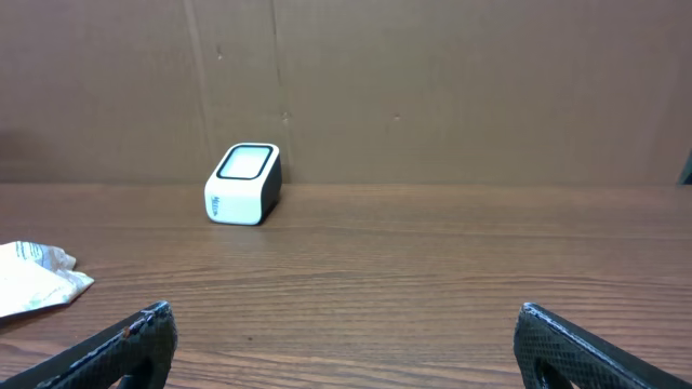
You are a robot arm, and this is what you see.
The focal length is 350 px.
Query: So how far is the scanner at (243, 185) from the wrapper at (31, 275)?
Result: I get 25.1 cm.
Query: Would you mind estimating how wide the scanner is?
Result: Probably around 11.5 cm.
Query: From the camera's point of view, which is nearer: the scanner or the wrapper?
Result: The wrapper is closer to the camera.
